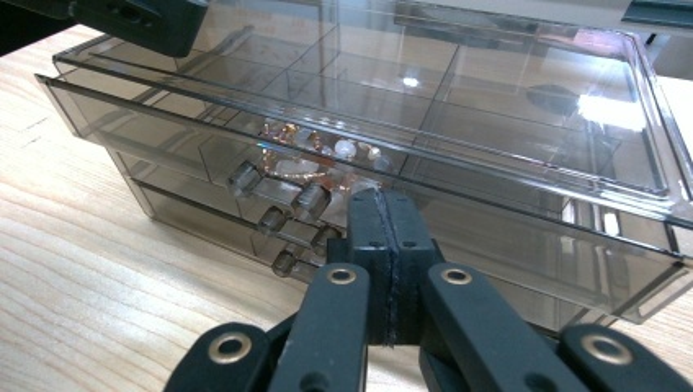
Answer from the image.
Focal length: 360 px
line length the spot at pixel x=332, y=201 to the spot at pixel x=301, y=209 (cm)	1.2
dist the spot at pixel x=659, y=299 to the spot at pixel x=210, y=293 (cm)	18.5
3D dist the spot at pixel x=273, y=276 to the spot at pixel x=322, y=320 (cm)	14.1
